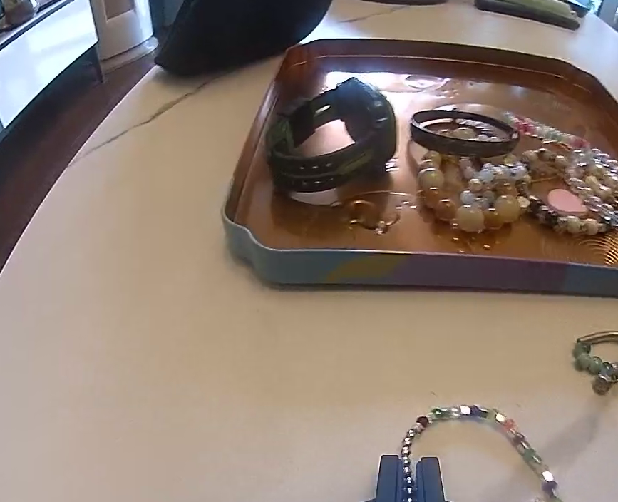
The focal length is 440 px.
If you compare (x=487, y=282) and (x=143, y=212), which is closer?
(x=487, y=282)

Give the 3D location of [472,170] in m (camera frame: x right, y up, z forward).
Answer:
(0.084, 0.046, 0.221)

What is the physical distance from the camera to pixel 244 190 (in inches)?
8.49

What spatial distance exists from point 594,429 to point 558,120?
239 mm

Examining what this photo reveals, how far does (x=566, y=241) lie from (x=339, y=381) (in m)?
0.134

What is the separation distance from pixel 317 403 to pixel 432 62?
30.2 centimetres

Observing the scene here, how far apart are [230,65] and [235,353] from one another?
0.275 metres

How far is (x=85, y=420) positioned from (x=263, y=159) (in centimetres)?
15.7

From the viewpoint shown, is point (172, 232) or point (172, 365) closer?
point (172, 365)

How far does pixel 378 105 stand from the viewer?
0.684ft

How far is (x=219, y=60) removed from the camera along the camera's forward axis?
33.8 centimetres

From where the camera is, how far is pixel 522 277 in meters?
0.163

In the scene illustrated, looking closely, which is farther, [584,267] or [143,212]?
[143,212]

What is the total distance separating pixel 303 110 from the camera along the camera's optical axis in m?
0.232

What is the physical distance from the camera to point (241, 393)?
14.9cm

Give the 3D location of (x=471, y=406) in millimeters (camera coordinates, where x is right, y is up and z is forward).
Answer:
(56, -53, 137)

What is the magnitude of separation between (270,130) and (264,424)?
0.144m

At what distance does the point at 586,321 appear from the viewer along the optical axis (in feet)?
0.516

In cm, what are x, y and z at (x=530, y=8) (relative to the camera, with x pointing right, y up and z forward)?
(27.8, 36.5, 49.9)

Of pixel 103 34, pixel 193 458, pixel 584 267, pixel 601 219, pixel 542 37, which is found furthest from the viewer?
pixel 103 34

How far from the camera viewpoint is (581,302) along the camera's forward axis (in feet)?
0.538

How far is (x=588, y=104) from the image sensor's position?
30.4 centimetres

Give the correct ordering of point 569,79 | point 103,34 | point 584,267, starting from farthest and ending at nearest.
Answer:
point 103,34 → point 569,79 → point 584,267
